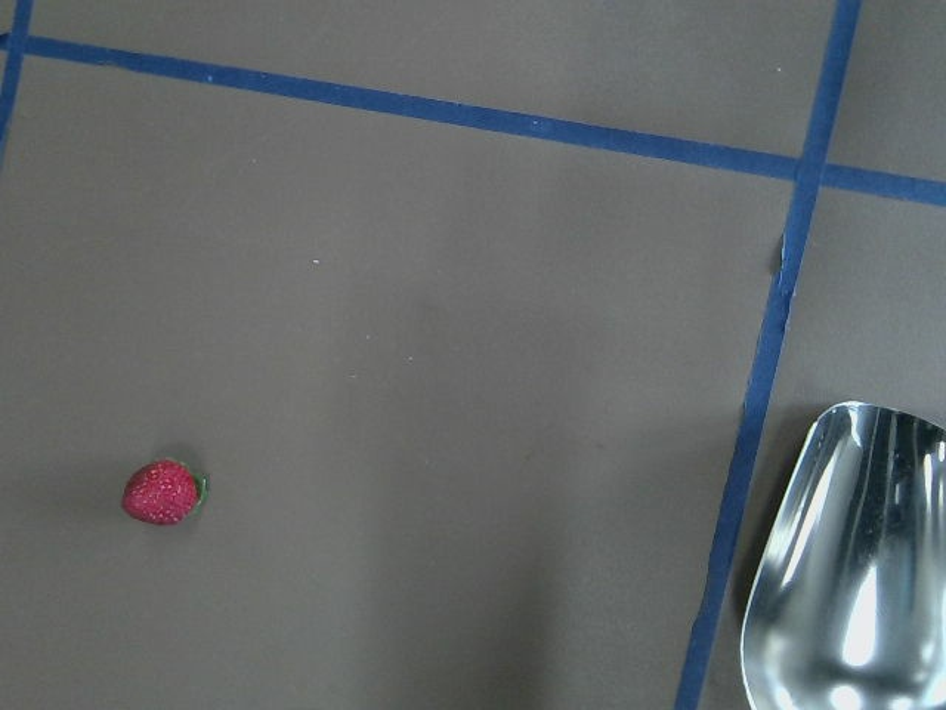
Q1. Which way should the strawberry located at (161, 493) slide to get farther from the centre of the photo, left or right?
A1. left

Q2. Is the pixel column number of the strawberry located at (161, 493) lower than that of the image's centre column?
A2. yes

